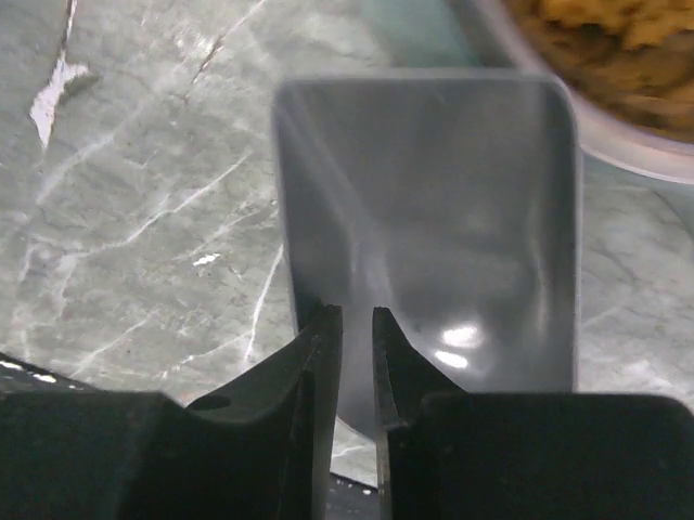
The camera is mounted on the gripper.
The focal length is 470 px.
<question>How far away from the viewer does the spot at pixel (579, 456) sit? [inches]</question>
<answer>Relative to the camera, the spot at pixel (579, 456) sits at a depth of 1.2 inches.</answer>
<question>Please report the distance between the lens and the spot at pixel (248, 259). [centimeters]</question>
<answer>The spot at pixel (248, 259) lies at roughly 16.8 centimeters from the camera.</answer>
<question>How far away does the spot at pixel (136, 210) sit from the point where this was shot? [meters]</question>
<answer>In this image, the depth of the spot at pixel (136, 210) is roughly 0.161 meters.</answer>
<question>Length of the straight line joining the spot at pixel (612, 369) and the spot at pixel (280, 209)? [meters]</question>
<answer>The distance of the spot at pixel (612, 369) from the spot at pixel (280, 209) is about 0.148 meters.</answer>
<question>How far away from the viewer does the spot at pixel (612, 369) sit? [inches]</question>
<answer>The camera sees the spot at pixel (612, 369) at a depth of 7.4 inches.</answer>
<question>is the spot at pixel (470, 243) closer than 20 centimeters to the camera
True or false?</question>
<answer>true</answer>
